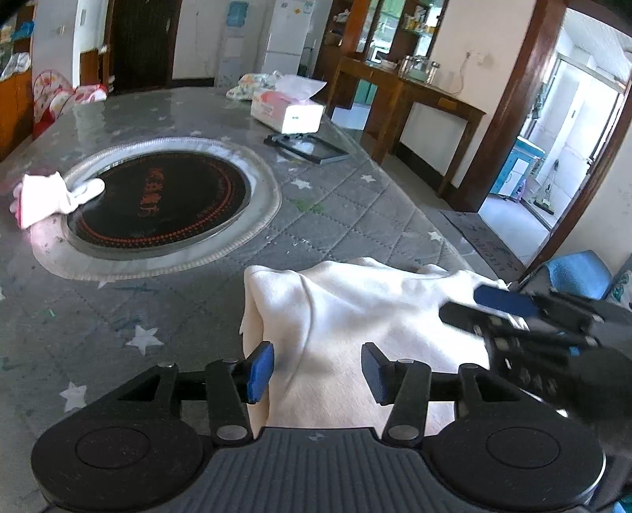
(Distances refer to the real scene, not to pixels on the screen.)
Q1. How far does point (308,45) sit from point (500,66)? Roughly is fine.
A1. 286 cm

Q2. How far does point (244,374) sit from point (246,458)? Roughly is fine.
A2. 4 cm

Q3. How far does point (358,332) sit from point (422,393)? Roughly is fine.
A3. 11 cm

Q4. the depth at point (358,332)? Roughly is fine.
A4. 19 cm

Q5. how far away is point (398,88) from the camera in this shot
Roughly is fine.
A5. 131 cm

Q6. If I'm looking through this camera, how far away is point (308,45)? Roughly is fine.
A6. 311 cm

Q7. Which is nearer to the camera, would you say: point (500,66) or point (246,458)?
A7. point (246,458)

